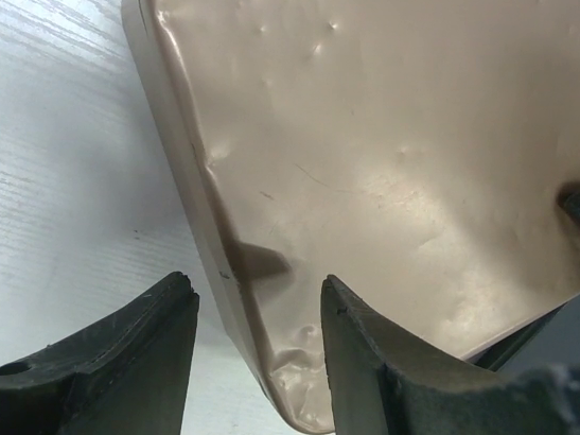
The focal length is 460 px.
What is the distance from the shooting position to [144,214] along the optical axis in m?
0.195

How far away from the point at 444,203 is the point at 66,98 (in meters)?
0.148

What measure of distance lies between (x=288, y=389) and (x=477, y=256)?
91 mm

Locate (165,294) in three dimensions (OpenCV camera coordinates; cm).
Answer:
(-3.3, 2.0, 11.9)

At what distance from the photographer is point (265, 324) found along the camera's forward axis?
0.151m

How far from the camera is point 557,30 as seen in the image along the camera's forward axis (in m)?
0.180

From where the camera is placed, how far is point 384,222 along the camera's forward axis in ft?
0.532

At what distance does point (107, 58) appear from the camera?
0.174 metres

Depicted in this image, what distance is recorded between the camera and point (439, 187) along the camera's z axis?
170 mm

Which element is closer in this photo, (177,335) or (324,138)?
(177,335)

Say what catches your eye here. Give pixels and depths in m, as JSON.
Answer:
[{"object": "square gold-brown metal tin", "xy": [396, 129], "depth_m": 0.157}]

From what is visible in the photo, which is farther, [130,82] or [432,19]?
[130,82]

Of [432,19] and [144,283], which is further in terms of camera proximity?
[144,283]

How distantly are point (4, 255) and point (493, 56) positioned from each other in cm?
20.0

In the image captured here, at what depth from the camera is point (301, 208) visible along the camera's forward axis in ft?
0.485

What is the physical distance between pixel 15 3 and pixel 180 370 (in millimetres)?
139

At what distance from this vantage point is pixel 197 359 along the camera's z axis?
22.5 centimetres

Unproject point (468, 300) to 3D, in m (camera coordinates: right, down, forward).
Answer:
(0.072, 0.034, 0.187)
